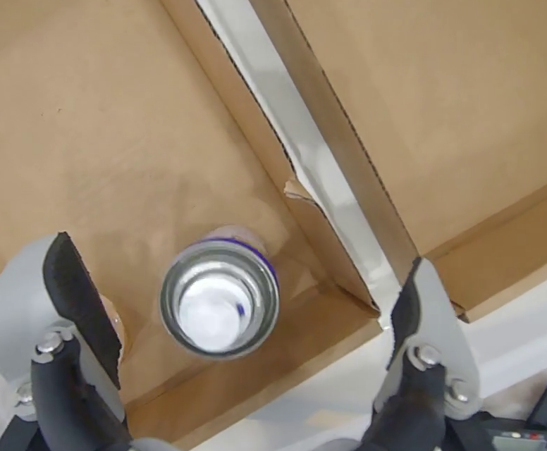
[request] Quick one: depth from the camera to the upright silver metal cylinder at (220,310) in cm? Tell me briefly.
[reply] Close to 10.2 cm.
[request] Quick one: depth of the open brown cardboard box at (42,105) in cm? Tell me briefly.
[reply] Close to 19.2 cm.
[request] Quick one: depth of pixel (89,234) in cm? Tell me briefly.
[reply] Close to 19.8 cm.
